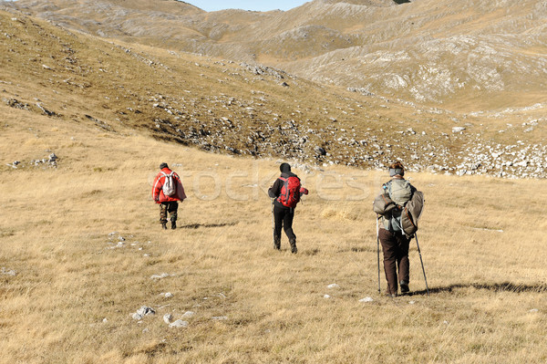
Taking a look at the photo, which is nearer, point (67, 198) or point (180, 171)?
point (67, 198)

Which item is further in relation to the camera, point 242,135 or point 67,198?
point 242,135

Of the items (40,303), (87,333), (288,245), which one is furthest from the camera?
(288,245)

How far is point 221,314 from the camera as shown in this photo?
689 cm

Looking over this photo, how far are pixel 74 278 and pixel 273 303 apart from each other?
4.54 meters

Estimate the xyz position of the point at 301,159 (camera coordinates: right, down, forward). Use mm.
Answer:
(2617, -2145, 37625)

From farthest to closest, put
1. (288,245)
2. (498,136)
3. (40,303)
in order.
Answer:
(498,136) → (288,245) → (40,303)

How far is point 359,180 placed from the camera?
91.0 ft

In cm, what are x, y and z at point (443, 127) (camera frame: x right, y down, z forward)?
(2066, -665, 4856)

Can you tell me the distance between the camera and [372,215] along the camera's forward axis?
62.2ft

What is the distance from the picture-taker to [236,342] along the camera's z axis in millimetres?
5527

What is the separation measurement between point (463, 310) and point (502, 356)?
202 centimetres

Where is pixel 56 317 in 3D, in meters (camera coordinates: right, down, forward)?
(-3.59, 2.23, 6.61)

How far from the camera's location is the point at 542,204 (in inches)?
917

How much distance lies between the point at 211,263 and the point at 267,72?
56569 millimetres

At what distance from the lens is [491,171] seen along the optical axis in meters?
37.9

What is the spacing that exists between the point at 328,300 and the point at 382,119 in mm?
44569

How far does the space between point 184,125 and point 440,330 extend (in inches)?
1407

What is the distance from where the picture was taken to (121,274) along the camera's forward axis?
9.26 metres

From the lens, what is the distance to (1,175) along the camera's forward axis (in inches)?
920

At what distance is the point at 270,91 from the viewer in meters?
54.5

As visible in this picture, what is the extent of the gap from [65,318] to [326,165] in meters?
31.8

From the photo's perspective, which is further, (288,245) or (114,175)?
(114,175)
